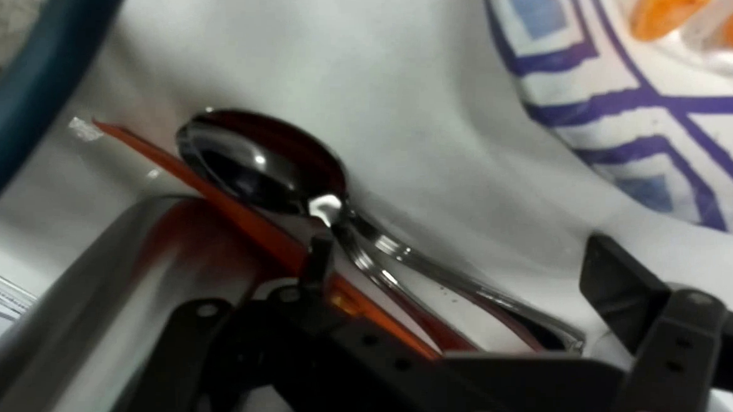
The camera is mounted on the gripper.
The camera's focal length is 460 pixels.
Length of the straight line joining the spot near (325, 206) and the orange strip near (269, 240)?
2.3cm.
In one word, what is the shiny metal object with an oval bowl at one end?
Spoon
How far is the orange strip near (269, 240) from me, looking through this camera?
16.0cm.
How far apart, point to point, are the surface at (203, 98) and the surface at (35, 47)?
8.2cm.
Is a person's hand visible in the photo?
No, there is no person's hand in view.
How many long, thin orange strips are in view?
Just one
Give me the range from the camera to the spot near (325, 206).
15.6cm.
